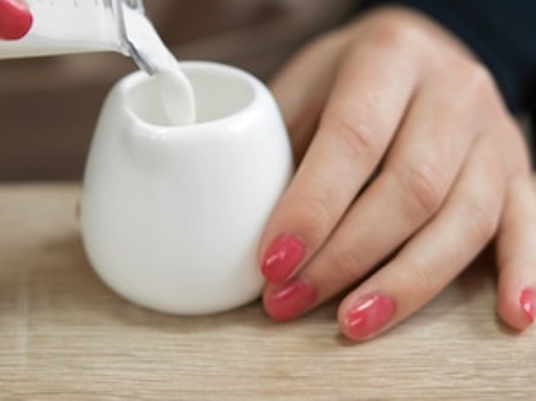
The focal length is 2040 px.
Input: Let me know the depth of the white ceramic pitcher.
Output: 61.0 cm
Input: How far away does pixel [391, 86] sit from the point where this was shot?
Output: 67.1 cm
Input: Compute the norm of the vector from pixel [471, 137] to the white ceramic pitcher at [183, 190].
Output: 12.1 cm
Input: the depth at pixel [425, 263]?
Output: 62.8 cm
